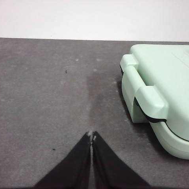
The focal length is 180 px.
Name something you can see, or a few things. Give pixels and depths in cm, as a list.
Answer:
- bare desk (34, 99): 34.9 cm
- flat green griddle cover (175, 90): 23.2 cm

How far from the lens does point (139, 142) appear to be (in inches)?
10.71

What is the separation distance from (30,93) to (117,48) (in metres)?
0.374

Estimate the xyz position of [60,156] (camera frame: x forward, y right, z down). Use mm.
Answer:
(242, -47, 85)

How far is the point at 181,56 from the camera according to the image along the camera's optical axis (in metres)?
0.334

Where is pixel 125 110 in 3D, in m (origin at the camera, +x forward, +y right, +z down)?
(0.335, 0.057, 0.030)

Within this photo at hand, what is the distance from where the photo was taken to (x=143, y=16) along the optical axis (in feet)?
2.187

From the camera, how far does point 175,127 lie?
0.209 metres

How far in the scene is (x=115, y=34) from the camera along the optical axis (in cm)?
69.7

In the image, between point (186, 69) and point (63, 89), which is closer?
point (186, 69)

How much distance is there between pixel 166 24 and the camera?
0.689 m

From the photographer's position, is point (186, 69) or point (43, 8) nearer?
point (186, 69)

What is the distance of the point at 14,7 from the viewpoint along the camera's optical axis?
614 millimetres

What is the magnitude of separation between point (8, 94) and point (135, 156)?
0.875 ft

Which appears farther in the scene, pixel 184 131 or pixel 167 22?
pixel 167 22

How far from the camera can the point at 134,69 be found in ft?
1.032

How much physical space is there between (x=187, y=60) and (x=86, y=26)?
17.56 inches

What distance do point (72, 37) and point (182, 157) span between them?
58.2cm
